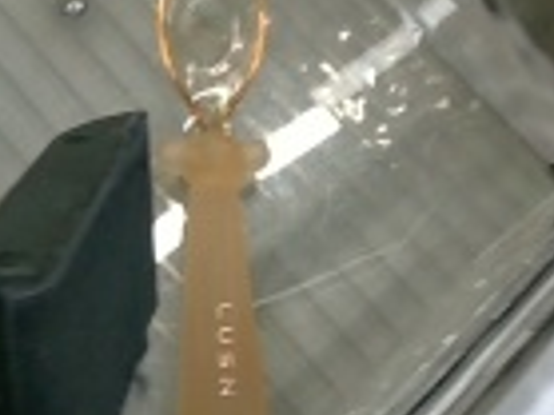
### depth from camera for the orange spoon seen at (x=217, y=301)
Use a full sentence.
The distance from the camera to the orange spoon seen at (x=217, y=301) comes out to 19.6 cm.

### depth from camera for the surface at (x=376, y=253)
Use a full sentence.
The distance from the camera to the surface at (x=376, y=253) comes out to 21.7 cm.

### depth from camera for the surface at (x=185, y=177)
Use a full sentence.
The distance from the camera to the surface at (x=185, y=177) comes out to 21.1 cm.

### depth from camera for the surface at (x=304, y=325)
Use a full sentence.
The distance from the camera to the surface at (x=304, y=325) comes out to 20.7 cm.

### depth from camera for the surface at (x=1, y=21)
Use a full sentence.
The distance from the camera to the surface at (x=1, y=21) comes out to 22.0 cm.

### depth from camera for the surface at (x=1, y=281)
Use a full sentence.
The distance from the camera to the surface at (x=1, y=281) comes out to 6.9 cm.

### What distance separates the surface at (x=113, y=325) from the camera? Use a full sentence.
The distance from the camera to the surface at (x=113, y=325) is 8.7 cm.

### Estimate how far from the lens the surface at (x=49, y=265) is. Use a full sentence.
From the viewpoint of this photo, the surface at (x=49, y=265) is 7.1 cm away.

